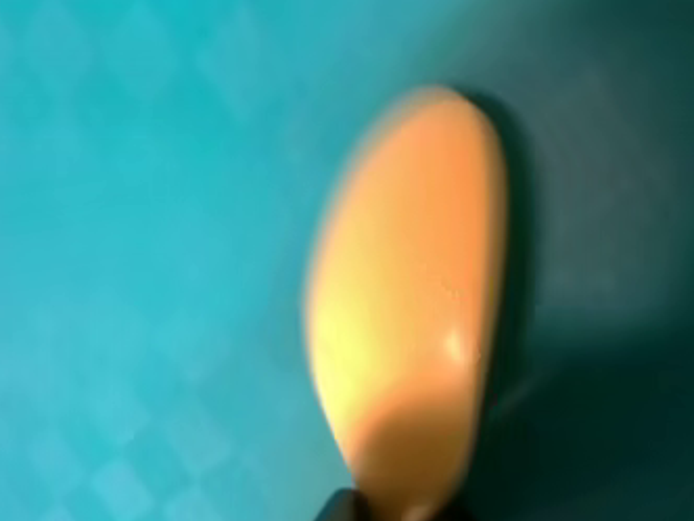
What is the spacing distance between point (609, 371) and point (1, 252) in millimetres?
111

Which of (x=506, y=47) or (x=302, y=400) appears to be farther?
(x=302, y=400)

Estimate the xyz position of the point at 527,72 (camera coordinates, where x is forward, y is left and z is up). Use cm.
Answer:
(7.9, -2.1, 2.2)

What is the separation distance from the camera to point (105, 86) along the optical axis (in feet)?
0.362

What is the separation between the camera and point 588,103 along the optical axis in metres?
0.077

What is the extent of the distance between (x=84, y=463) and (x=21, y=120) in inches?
2.61

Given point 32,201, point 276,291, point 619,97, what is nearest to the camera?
point 619,97

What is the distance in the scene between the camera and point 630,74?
0.074 m

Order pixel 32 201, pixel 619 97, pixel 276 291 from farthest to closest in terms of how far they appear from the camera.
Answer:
pixel 32 201
pixel 276 291
pixel 619 97

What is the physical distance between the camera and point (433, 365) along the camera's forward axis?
84 mm

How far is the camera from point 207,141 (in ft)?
0.339

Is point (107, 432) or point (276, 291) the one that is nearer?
point (276, 291)

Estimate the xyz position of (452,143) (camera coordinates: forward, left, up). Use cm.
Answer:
(7.9, -1.3, 1.4)

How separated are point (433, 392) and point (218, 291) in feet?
0.135

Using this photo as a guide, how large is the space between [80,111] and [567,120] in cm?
7.8

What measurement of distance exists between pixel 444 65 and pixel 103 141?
0.195 ft

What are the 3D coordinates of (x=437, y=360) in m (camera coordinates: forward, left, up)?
(0.084, -0.012, -0.013)

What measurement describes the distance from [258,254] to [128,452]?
53 mm

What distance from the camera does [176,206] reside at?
0.109 m

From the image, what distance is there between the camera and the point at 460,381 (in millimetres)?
84

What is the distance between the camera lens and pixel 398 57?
8.6cm

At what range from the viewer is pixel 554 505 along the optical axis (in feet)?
0.292
